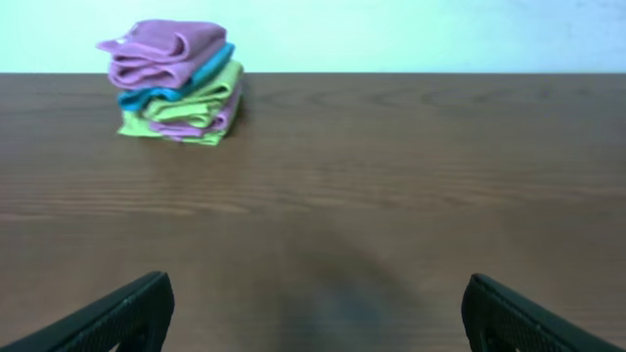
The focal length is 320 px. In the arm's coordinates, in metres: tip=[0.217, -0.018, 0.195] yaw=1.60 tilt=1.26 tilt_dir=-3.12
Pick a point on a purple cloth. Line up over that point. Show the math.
Purple cloth: pixel (177, 130)
Where the gripper would land: below the image
Gap right in the image ~ -0.189 m
Gap up in the image ~ 0.319 m
Image right, in the arm's axes = (cos(yaw), sin(yaw)) = (cos(1.60), sin(1.60)) = (-0.029, 1.000)
Image up, in the arm's axes = (-sin(yaw), cos(yaw)) = (-1.000, -0.029)
Move = gap right * image right + gap up * image up = -0.189 * (-0.029, 1.000) + 0.319 * (-1.000, -0.029) = (-0.314, -0.198) m
Goal = tip + move = (0.217, -0.018) + (-0.314, -0.198) = (-0.097, -0.216) m
Distance to move = sqrt((-0.314)**2 + (-0.198)**2) = 0.371 m
Lined up before the move (within 0.02 m)? 0.371 >= 0.02, so no
